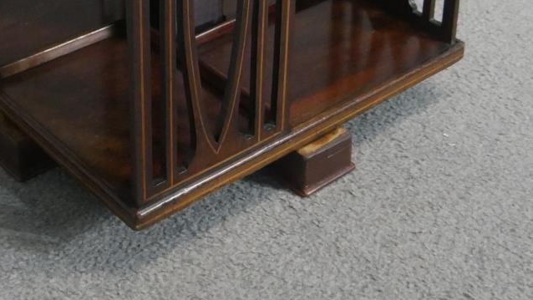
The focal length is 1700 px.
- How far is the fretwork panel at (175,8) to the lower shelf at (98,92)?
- Just about 0.2 meters.
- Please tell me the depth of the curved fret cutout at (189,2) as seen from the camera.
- 1.4 meters or so.
